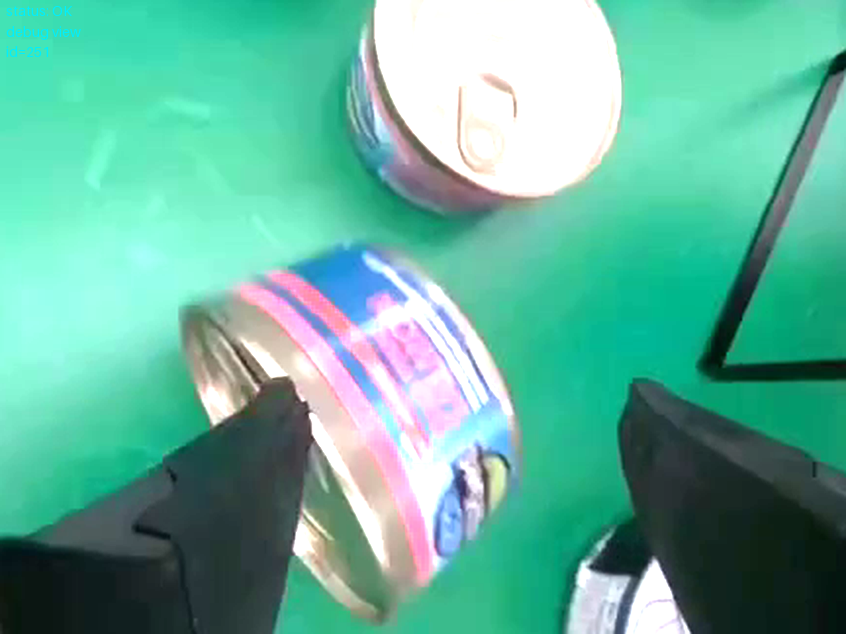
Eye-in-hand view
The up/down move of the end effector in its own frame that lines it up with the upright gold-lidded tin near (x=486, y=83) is 0.053 m up.
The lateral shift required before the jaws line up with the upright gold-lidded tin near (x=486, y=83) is 0.014 m to the right.
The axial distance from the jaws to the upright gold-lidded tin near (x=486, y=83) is 0.103 m.
